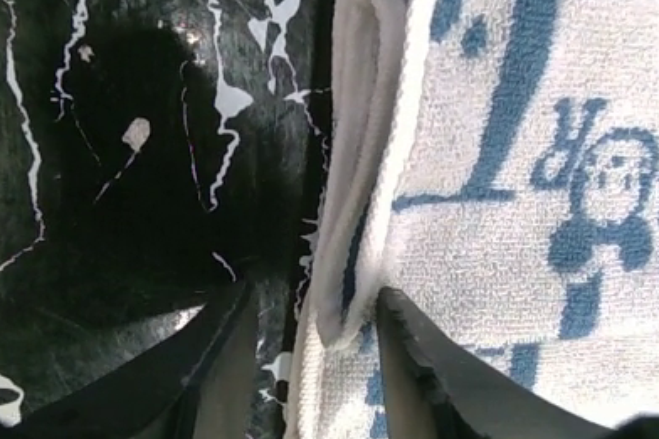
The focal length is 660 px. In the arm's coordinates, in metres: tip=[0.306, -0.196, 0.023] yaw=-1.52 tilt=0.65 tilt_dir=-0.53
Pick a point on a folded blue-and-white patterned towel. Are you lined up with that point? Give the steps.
Folded blue-and-white patterned towel: at (592, 115)
Where the gripper would land if lowered vertically: (316, 305)
Gap right in the picture ≈ 0.060 m
Gap up in the picture ≈ 0.043 m
Picture right, in the arm's axes = (cos(yaw), sin(yaw)) = (cos(-1.52), sin(-1.52)) = (0.051, -0.999)
Picture up, in the arm's axes = (-sin(yaw), cos(yaw)) = (0.999, 0.051)
Move = gap right × picture right + gap up × picture up = 0.060 × (0.051, -0.999) + 0.043 × (0.999, 0.051) = (0.046, -0.058) m
Goal = tip + move = (0.306, -0.196) + (0.046, -0.058) = (0.352, -0.254) m
Length of the move = √(0.046² + (-0.058)²) = 0.074 m
Lined up (within 0.02 m)? 0.074 ≥ 0.02, so no
